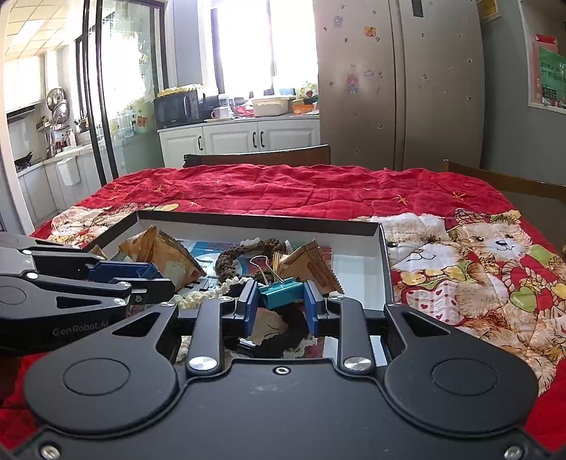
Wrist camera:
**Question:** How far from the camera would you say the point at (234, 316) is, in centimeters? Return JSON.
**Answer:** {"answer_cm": 9}

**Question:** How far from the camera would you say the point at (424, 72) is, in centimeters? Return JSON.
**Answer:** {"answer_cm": 100}

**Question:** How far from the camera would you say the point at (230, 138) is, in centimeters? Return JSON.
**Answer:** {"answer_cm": 182}

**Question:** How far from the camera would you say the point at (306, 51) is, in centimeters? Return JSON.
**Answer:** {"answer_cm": 179}

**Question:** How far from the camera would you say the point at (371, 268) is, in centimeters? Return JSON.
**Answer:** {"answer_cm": 24}

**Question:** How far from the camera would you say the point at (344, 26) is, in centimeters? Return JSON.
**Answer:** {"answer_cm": 101}

